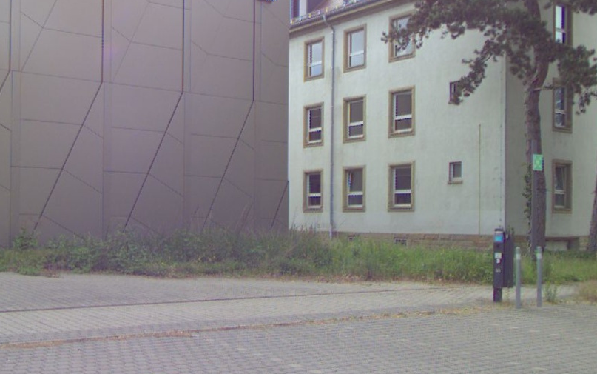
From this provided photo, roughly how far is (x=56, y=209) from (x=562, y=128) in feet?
82.0

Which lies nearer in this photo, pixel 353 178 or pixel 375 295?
pixel 375 295

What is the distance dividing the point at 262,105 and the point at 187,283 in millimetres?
10524

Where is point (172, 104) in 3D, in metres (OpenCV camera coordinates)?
(-3.75, -2.37, 21.64)

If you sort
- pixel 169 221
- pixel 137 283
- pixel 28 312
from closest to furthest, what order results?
pixel 28 312 → pixel 137 283 → pixel 169 221

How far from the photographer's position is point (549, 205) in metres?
35.1

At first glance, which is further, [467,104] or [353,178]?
[353,178]

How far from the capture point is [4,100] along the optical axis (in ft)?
59.1

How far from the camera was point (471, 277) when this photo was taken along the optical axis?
19.0m

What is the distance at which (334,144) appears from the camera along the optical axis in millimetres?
39510

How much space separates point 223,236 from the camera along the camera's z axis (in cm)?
1962

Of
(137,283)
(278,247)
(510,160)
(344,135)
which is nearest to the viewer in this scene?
(137,283)

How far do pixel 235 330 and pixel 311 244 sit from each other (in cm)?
995

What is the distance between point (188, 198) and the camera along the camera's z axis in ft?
71.9

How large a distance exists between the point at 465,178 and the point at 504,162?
67.8 inches

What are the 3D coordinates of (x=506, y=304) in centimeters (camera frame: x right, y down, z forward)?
(363, 205, 1413)

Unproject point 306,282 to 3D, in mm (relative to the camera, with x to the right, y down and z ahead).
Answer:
(143, 1975, 15976)

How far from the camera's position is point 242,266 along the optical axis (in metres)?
17.8

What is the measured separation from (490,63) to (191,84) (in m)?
15.8

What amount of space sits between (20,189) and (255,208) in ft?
26.4

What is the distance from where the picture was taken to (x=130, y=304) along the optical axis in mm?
11382

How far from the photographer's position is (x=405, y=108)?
39039mm

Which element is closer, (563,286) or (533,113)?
(563,286)
